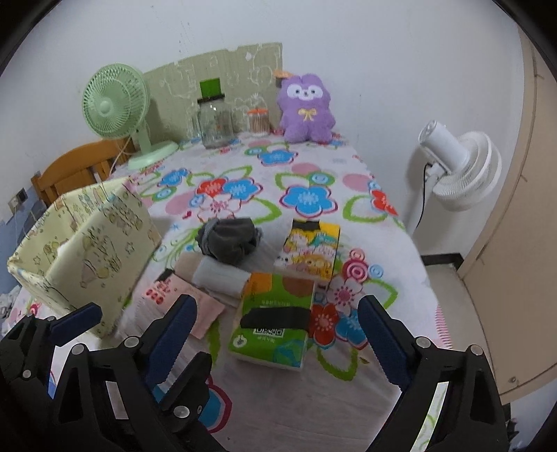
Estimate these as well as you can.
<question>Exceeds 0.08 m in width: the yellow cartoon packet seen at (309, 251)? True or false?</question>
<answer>false</answer>
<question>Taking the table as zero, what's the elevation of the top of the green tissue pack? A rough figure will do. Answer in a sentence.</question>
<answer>Its top is 0.03 m up.</answer>
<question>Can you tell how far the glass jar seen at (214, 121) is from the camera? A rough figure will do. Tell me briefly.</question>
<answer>Roughly 0.46 m.</answer>
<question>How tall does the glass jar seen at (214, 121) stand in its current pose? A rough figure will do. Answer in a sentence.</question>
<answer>Its top is 0.12 m up.</answer>
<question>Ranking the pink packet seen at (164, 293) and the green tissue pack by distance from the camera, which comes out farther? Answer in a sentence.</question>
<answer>That would be the pink packet.</answer>
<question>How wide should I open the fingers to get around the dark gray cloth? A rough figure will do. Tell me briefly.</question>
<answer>Best guess: 0.06 m.</answer>
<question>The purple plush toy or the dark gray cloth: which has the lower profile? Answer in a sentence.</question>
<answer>It's the dark gray cloth.</answer>
